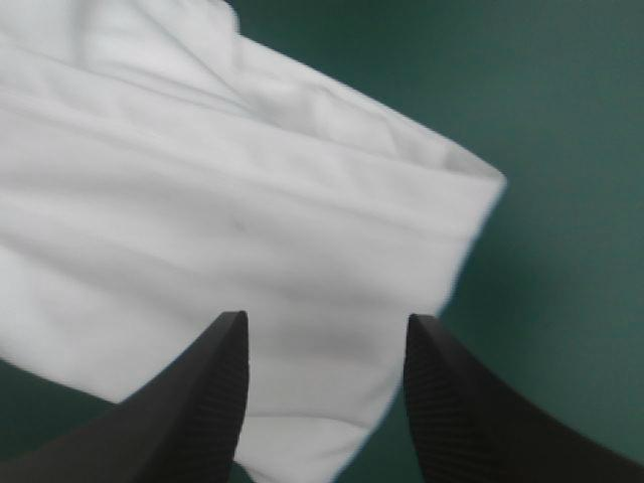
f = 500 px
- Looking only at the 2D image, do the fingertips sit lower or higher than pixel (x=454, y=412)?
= Higher.
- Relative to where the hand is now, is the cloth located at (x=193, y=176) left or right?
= left
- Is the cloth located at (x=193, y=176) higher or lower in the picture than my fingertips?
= Higher.
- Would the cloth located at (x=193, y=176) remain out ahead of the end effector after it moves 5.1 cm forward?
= Yes.
